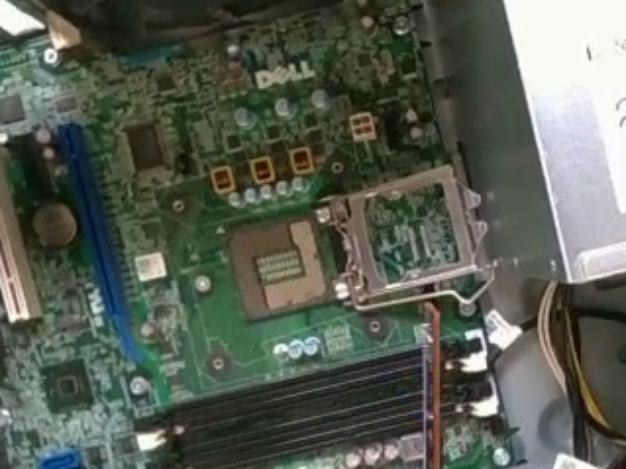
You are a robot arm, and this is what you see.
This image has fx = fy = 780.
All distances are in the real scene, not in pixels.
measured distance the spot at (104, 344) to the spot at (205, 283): 6 centimetres
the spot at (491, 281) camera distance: 36 centimetres
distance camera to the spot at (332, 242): 36 centimetres
